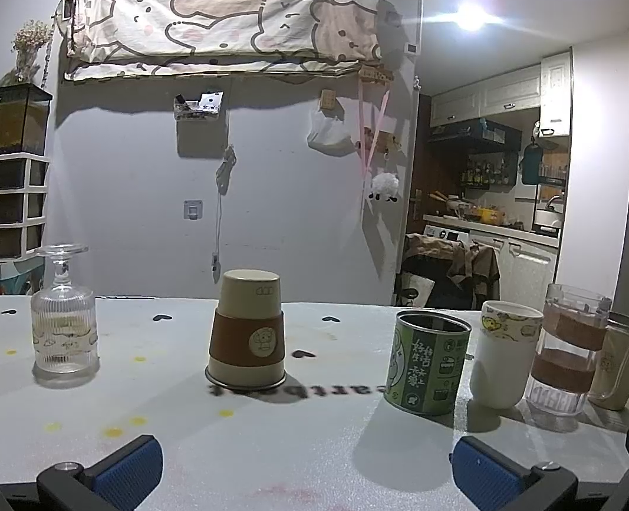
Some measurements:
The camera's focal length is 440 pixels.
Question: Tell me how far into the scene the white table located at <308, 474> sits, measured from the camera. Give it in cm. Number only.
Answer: 26.9

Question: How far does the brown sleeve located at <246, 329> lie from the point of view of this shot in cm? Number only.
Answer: 39.1

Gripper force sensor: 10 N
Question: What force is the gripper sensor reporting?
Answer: 10 N

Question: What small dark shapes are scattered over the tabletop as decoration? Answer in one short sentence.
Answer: The tabletop is marked with small dark hearts.

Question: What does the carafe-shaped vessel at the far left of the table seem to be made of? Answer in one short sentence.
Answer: It seems to be made of clear glass.

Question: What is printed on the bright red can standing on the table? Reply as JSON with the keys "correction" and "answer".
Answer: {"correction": "The can is green, not red.", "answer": "light-coloured East Asian characters"}

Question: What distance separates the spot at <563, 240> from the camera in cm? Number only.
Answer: 194.6

